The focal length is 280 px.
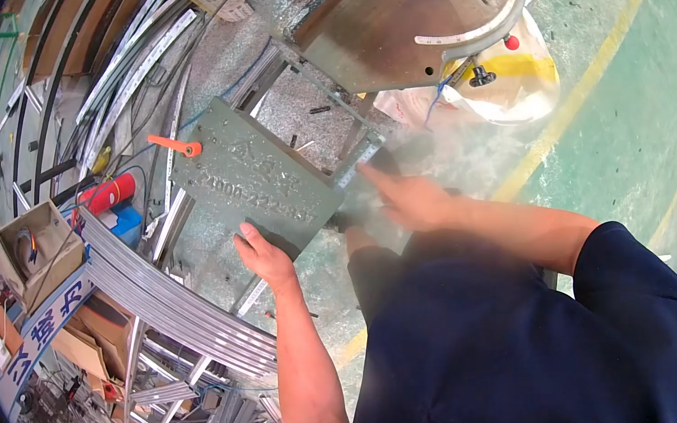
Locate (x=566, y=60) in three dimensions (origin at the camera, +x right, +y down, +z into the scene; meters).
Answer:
(1.195, -0.837, 0.955)

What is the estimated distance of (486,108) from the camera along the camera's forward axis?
1.866ft

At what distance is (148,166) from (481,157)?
167.4 cm

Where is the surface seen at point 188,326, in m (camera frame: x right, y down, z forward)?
(-0.377, 0.276, 0.568)

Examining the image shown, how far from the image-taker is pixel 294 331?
0.401 metres

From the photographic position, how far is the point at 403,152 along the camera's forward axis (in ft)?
3.959

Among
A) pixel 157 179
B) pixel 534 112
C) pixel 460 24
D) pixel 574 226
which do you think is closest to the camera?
pixel 574 226

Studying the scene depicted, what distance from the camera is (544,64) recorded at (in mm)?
537

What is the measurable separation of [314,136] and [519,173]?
1021 millimetres

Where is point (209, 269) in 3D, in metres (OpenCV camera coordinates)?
(-0.710, 0.312, 1.385)

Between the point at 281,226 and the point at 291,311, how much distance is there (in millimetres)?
138

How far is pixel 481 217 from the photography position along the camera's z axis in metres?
0.384

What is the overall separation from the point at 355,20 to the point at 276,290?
0.466m

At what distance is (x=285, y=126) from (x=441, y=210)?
91.0 centimetres

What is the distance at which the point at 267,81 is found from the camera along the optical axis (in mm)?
443

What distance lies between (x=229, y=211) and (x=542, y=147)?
1479mm

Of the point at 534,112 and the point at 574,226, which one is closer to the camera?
the point at 574,226

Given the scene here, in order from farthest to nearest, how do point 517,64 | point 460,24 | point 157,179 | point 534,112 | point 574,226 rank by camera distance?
point 157,179 → point 517,64 → point 534,112 → point 460,24 → point 574,226

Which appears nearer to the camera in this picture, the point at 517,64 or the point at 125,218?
the point at 517,64

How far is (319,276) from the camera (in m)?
1.407

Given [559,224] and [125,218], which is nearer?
[559,224]

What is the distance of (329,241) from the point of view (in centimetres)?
133.6

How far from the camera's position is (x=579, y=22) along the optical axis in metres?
0.833
